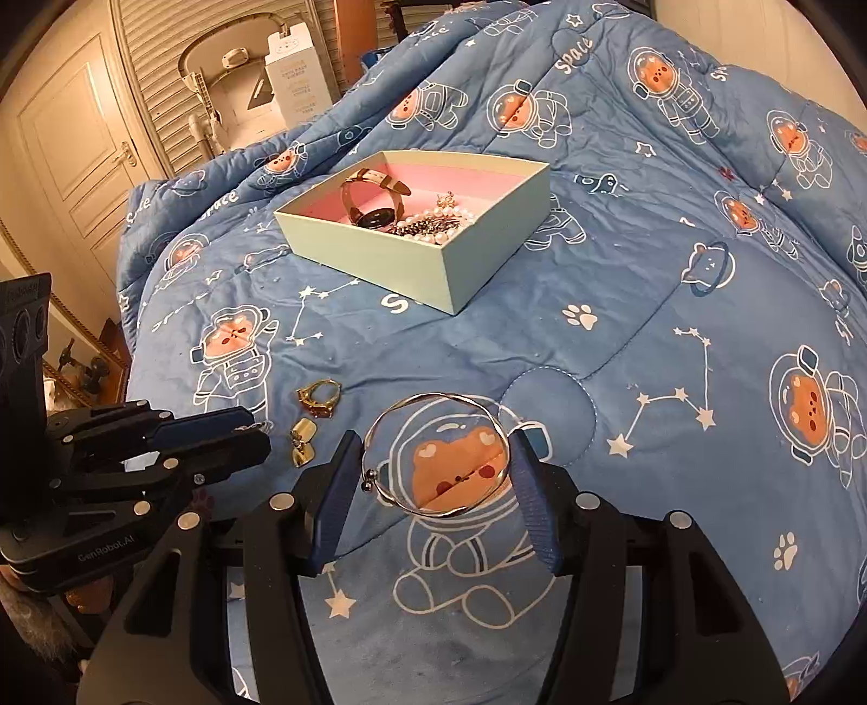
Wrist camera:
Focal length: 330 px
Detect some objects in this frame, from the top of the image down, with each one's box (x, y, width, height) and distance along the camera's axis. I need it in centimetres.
1. light green box: [275, 150, 276, 165], 18.0 cm
2. wristwatch: [341, 168, 70, 61], 29.2 cm
3. pearl bracelet: [391, 206, 85, 39], 26.5 cm
4. gold ring: [296, 379, 45, 39], 17.1 cm
5. gold earring: [289, 418, 28, 49], 16.4 cm

